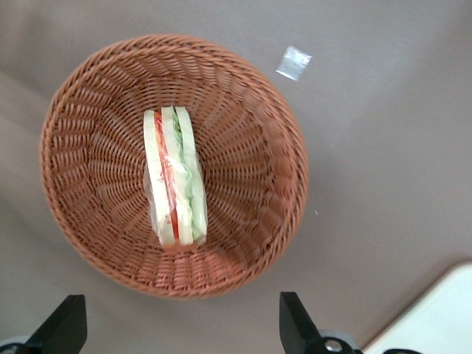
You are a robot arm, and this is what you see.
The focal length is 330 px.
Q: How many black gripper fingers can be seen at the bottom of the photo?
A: There are two.
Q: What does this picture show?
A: A wrapped sandwich lies in a round brown woven basket on a grey surface, with black gripper fingers at the bottom edge and a white object in the lower right corner.
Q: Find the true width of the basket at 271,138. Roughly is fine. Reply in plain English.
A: The basket at 271,138 is roughly 29 cm across.
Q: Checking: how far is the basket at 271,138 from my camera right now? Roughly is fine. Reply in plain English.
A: From the viewpoint of this photo, the basket at 271,138 is 36 cm away.
